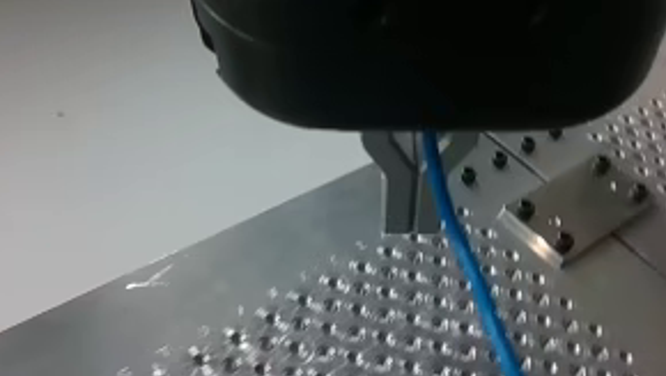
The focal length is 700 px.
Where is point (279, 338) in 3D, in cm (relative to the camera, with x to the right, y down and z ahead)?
(-2.6, 7.3, 33.9)

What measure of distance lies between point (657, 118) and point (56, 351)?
1.427 feet

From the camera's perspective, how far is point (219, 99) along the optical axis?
1.580 feet

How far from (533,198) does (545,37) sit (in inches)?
14.24

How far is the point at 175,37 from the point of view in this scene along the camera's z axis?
523 mm

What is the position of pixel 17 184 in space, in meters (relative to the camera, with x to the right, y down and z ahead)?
(-0.173, -0.002, 0.392)

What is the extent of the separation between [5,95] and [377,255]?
253mm

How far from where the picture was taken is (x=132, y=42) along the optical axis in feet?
1.664

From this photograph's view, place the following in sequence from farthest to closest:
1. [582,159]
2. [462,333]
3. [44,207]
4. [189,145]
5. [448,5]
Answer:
[582,159]
[189,145]
[44,207]
[462,333]
[448,5]

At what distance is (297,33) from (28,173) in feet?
1.189

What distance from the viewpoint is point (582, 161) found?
1.501 feet

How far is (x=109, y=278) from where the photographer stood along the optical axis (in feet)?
1.189

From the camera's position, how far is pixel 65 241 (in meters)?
0.369

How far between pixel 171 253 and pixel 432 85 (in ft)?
0.993

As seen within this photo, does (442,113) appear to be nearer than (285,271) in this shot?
Yes

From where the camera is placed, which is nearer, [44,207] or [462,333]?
[462,333]

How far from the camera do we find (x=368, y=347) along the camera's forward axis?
34.2 cm

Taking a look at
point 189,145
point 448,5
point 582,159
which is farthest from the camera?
point 582,159

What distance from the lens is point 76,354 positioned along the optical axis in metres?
0.319

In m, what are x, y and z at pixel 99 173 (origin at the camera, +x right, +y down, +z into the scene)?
(-0.134, -0.009, 0.409)

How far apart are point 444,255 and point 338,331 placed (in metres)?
0.081

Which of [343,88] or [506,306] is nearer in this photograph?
[343,88]

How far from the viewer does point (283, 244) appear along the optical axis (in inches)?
14.95
